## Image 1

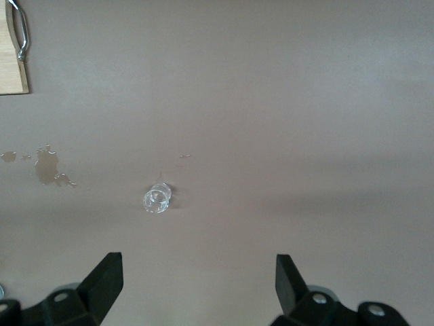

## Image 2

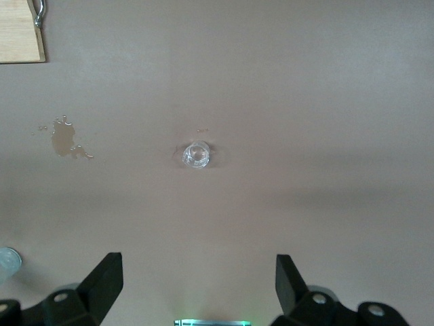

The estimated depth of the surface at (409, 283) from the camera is 62.8 cm.
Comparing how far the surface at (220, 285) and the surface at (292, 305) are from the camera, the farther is the surface at (220, 285).
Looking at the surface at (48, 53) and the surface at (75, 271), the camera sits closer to the surface at (48, 53).
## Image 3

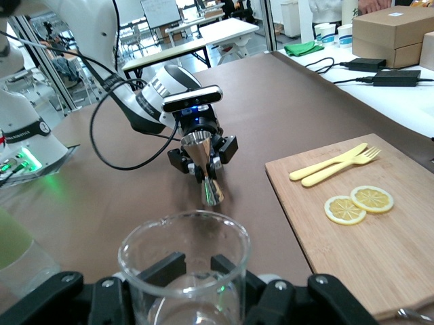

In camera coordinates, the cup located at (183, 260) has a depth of 14.6 cm.
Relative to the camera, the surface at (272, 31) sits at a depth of 138.8 cm.
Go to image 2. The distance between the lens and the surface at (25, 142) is 56.4 cm.
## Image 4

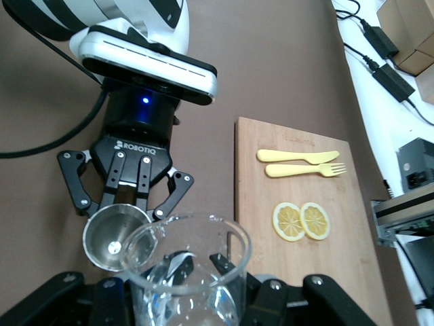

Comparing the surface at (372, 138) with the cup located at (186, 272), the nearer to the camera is the cup located at (186, 272).
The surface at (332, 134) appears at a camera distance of 54.4 cm.
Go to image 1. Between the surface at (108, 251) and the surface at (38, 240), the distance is 16.0 cm.
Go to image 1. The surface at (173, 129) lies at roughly 53.9 cm from the camera.
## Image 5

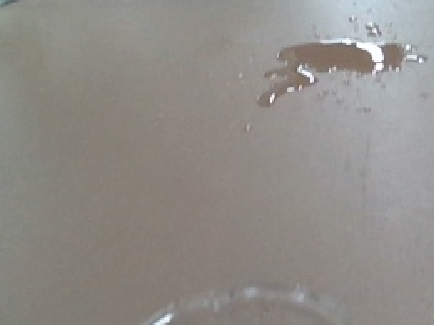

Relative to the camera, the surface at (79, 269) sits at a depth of 24.3 cm.
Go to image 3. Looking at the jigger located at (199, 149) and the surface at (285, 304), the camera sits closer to the surface at (285, 304).
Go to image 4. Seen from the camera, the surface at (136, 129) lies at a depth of 24.1 cm.
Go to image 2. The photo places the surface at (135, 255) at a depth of 62.8 cm.
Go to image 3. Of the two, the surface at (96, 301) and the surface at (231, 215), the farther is the surface at (231, 215).
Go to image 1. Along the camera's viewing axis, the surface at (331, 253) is 59.4 cm out.
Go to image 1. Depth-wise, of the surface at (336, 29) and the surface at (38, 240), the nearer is the surface at (336, 29).
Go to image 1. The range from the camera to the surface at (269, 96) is 52.3 cm.
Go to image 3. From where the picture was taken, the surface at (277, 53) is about 134.2 cm away.
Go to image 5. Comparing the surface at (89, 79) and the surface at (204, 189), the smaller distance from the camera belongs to the surface at (204, 189).
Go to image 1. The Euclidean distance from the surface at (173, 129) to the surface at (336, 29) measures 37.0 cm.
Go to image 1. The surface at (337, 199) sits 56.7 cm from the camera.
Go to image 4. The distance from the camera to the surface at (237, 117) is 48.3 cm.
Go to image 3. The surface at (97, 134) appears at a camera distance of 102.5 cm.
